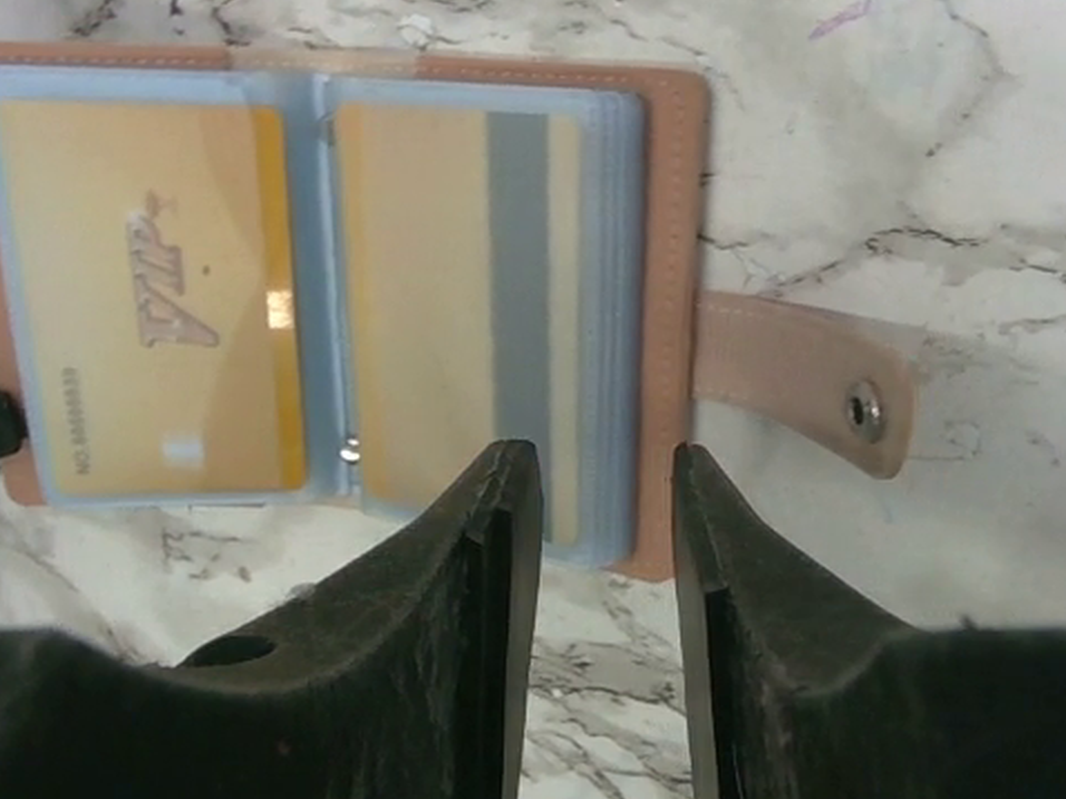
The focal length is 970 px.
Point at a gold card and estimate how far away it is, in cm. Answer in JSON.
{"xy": [148, 181], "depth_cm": 19.1}
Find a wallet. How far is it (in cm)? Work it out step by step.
Position in the image: (326, 260)
Edges: (393, 514), (422, 53)
Size in the image = √((422 − 393)² + (514 − 53)²) = 462 px
Real size ≈ 9.8 cm
Depth = focal length × real size ÷ size in the image = 970 × 9.8 ÷ 462 = 20.6 cm
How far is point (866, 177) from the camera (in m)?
0.168
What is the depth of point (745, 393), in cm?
18.8
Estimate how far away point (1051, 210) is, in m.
0.159
